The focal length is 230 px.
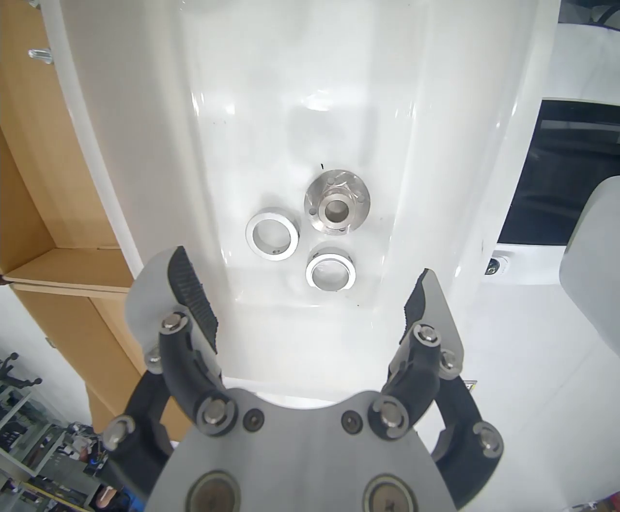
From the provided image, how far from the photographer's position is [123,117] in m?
0.130

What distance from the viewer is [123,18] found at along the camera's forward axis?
120 millimetres

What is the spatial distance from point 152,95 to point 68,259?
21.8cm

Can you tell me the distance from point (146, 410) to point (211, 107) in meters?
0.204

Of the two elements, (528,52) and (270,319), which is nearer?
(528,52)

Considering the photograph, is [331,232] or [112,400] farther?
[112,400]

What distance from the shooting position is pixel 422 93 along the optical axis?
15.9cm

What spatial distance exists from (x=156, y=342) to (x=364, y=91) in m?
0.197

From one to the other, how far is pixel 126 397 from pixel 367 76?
22.22 inches

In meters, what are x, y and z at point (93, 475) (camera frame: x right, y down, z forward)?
(-2.322, 2.411, 2.261)

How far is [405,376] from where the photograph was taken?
0.232 feet

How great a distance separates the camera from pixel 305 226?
22.1 centimetres

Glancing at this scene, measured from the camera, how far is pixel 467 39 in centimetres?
13.9

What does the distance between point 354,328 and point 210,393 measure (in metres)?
0.235

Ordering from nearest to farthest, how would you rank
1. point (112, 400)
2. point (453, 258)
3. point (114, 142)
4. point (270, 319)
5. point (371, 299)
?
1. point (114, 142)
2. point (453, 258)
3. point (371, 299)
4. point (270, 319)
5. point (112, 400)

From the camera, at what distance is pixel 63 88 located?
0.098 meters

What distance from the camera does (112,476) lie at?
7.724 ft

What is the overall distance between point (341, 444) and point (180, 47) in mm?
251

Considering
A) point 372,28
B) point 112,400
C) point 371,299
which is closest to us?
point 372,28

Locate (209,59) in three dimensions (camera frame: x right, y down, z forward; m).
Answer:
(-0.069, -0.149, 0.164)

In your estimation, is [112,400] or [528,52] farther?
[112,400]

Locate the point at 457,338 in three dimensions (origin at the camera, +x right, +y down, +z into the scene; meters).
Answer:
(0.059, 0.030, 0.085)

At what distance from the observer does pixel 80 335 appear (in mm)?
313
